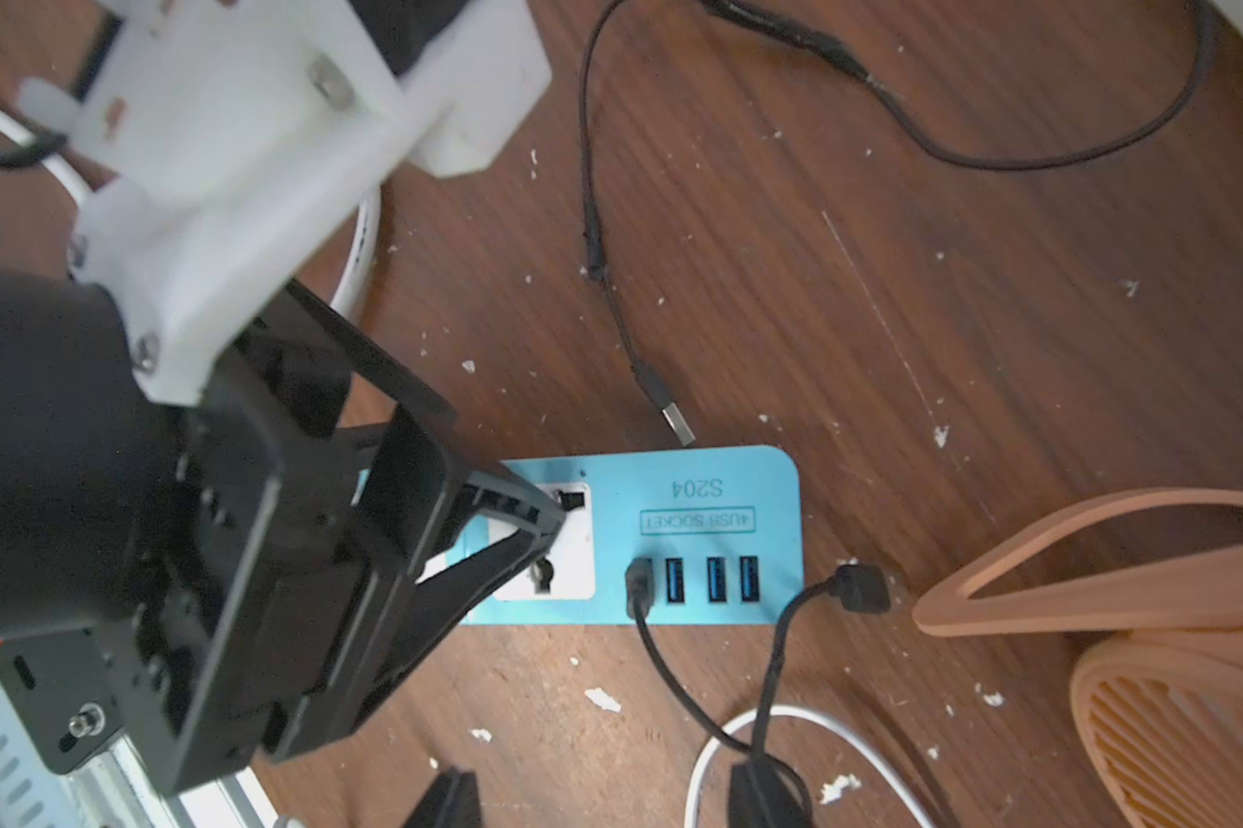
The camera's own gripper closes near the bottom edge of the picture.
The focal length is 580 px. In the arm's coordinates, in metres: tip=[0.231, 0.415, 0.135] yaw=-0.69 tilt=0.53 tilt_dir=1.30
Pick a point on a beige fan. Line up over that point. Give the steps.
Beige fan: at (1229, 710)
Where the gripper would land: (638, 652)
Error right in the image ≈ 0.108 m
Error up in the image ≈ 0.012 m (as if seen from straight overhead; perspective puts the point's pixel below the landing spot)
Image right, in the arm's axes = (cos(yaw), sin(yaw)) = (cos(-0.69), sin(-0.69)) = (0.771, -0.637)
Image up, in the arm's axes = (-sin(yaw), cos(yaw)) = (0.637, 0.771)
Move = error right × image right + error up × image up = 0.108 × (0.771, -0.637) + 0.012 × (0.637, 0.771) = (0.091, -0.060) m
Target = tip + move = (0.231, 0.415) + (0.091, -0.060) = (0.322, 0.355) m
Length of the move = √(0.091² + (-0.060)²) = 0.109 m
Already lined up (within 0.02 m)? 0.109 ≥ 0.02, so no
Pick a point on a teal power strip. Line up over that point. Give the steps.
Teal power strip: at (693, 508)
Where the gripper would land: (638, 652)
Error right in the image ≈ 0.017 m
Error up in the image ≈ 0.041 m
Image right, in the arm's axes = (cos(yaw), sin(yaw)) = (cos(-0.69), sin(-0.69)) = (0.771, -0.637)
Image up, in the arm's axes = (-sin(yaw), cos(yaw)) = (0.637, 0.771)
Move = error right × image right + error up × image up = 0.017 × (0.771, -0.637) + 0.041 × (0.637, 0.771) = (0.039, 0.021) m
Target = tip + move = (0.231, 0.415) + (0.039, 0.021) = (0.270, 0.436) m
Length of the move = √(0.039² + 0.021²) = 0.044 m
Already lined up (within 0.02 m)? 0.044 ≥ 0.02, so no
